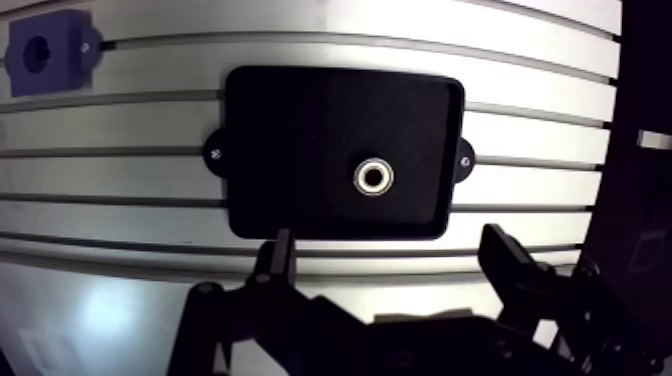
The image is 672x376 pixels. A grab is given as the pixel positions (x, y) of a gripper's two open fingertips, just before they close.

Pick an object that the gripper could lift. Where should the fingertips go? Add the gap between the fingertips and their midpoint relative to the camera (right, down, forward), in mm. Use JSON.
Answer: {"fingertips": [[342, 173], [400, 172]], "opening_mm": 53, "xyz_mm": [45, -17, 339]}

